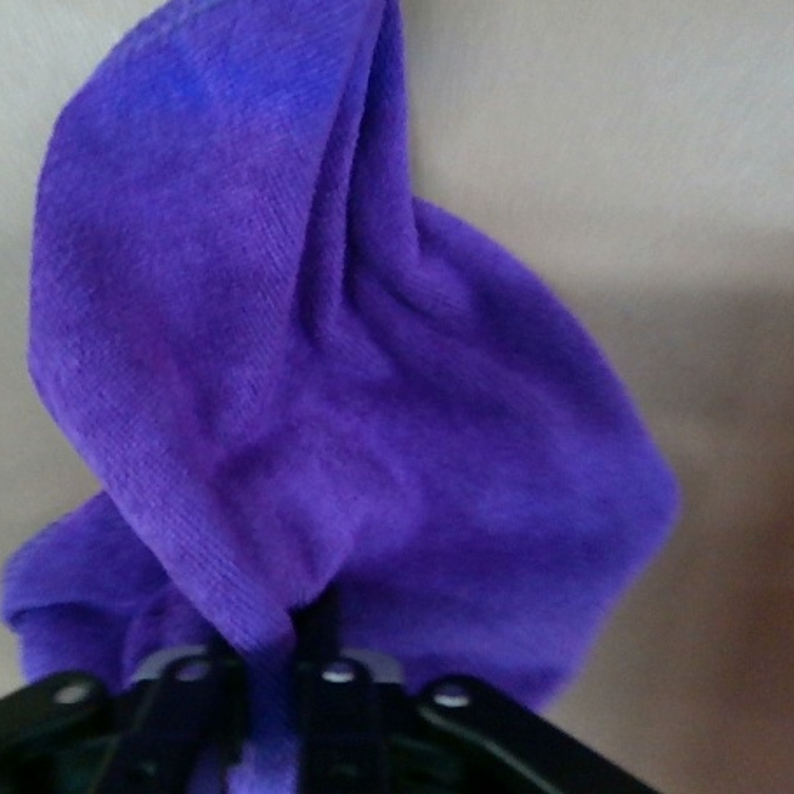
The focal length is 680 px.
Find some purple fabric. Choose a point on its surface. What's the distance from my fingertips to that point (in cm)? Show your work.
Where the fingertips would meet: pixel (286, 623), depth ≈ 16.4 cm
Purple fabric: pixel (344, 445), depth ≈ 14.3 cm
Forward = object depth - fingertip depth = 14.3 - 16.4 = -2.1 cm
Right of the fingertips ≈ 1.4 cm
Down from the fingertips ≈ -4.5 cm
Straight-line distance = √(forward² + right² + down²) = √((-2.1)² + 1.4² + (-4.5)²) = 5.2 cm
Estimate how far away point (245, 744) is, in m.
0.12
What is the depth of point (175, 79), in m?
0.12
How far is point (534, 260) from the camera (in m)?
0.15
